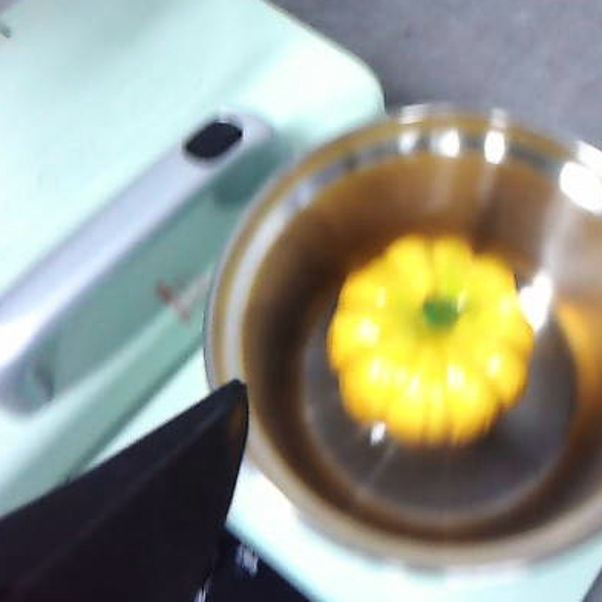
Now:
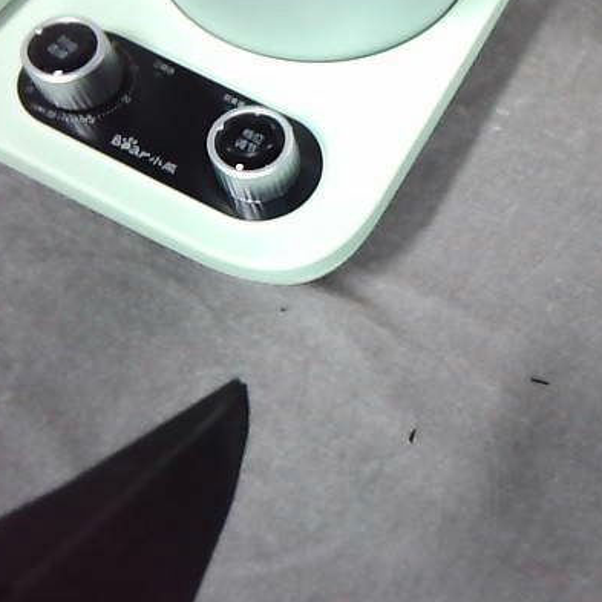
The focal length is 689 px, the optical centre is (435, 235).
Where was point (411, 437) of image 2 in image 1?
out of view
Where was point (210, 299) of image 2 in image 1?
out of view
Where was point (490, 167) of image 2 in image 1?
out of view
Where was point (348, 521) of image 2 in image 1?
out of view
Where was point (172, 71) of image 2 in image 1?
[253, 573]
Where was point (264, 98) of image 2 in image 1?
out of view
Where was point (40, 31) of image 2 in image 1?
hidden
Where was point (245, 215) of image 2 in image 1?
out of view
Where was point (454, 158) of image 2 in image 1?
out of view
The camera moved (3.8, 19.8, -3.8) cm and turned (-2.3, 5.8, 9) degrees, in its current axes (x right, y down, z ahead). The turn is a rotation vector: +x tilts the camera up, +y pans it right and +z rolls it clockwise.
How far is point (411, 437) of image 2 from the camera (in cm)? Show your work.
In image 1: out of view, so can't triangulate
Estimated depth ~ 30.0 cm
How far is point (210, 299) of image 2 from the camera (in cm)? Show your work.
In image 1: out of view, so can't triangulate
Estimated depth ~ 31.6 cm
